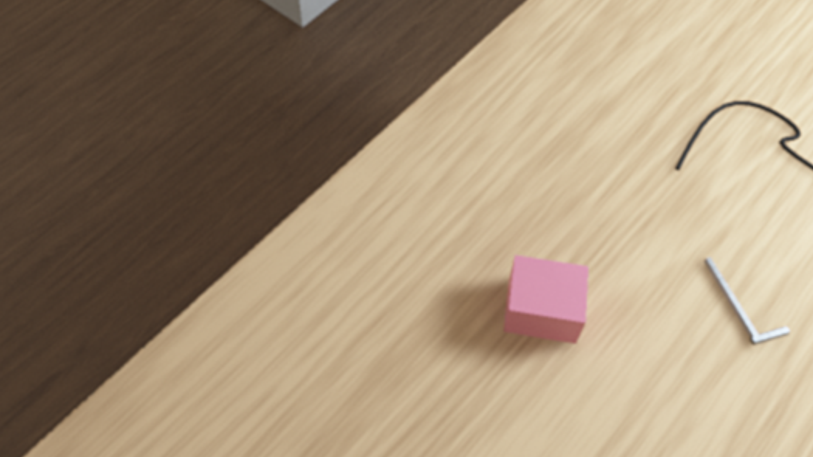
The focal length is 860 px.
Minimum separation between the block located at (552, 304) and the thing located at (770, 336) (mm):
113
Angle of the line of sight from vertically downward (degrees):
31
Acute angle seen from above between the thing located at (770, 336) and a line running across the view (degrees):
72
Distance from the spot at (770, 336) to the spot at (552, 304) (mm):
185
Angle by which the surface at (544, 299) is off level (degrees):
0
